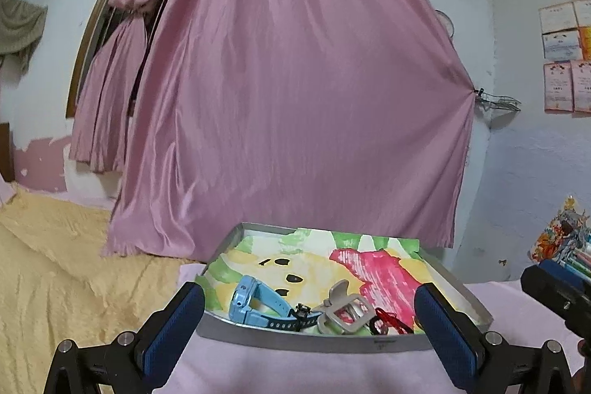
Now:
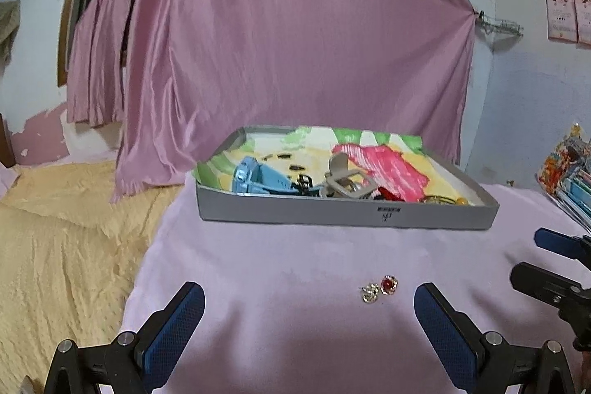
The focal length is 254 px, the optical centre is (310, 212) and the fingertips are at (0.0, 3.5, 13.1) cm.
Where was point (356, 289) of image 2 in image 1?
out of view
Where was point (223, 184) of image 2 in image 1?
[220, 298]
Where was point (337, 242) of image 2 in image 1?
[332, 371]
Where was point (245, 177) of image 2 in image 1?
[244, 303]
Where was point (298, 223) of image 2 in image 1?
[295, 350]
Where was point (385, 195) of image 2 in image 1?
[381, 316]
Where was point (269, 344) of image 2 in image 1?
out of view
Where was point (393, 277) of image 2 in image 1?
out of view
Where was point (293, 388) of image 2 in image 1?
out of view
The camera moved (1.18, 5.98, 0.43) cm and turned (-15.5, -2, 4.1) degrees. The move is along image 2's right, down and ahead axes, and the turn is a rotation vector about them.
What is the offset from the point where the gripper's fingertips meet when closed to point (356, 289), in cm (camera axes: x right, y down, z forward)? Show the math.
In image 1: out of view, so can't triangulate
Estimated depth ≈ 18.1 cm
Right of the camera ≈ 3.4 cm
Down from the camera ≈ 5.7 cm
From the fingertips = (right, down, depth) − fingertips = (3.4, 5.7, 18.1) − (0.0, 3.5, 13.1) = (3.4, 2.2, 5.0) cm
Between the fingers? no
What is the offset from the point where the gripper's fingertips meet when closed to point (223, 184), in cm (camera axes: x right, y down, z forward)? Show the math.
In image 1: (220, 298)
Lens distortion: too large to triangulate
Estimated depth ≈ 27.7 cm
Right of the camera ≈ -9.9 cm
Down from the camera ≈ -3.2 cm
From the fingertips = (right, down, depth) − fingertips = (-9.9, -3.2, 27.7) − (0.0, 3.5, 13.1) = (-9.9, -6.7, 14.6) cm
Between the fingers? no
